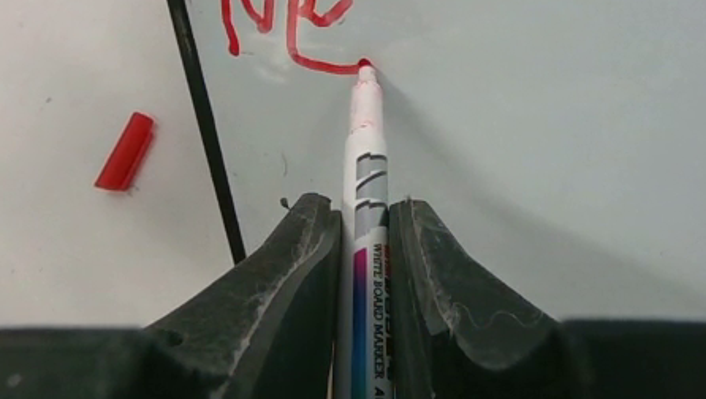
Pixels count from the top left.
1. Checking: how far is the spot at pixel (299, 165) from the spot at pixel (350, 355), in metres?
roughly 0.108 m
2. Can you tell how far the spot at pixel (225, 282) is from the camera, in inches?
Its depth is about 3.8 in.
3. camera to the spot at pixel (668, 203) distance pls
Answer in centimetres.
Maybe 17.0 cm.
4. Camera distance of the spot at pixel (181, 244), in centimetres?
32.8 cm, roughly.
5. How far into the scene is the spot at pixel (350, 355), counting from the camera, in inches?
Maybe 4.5 in.
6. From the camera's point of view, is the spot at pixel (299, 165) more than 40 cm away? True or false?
false
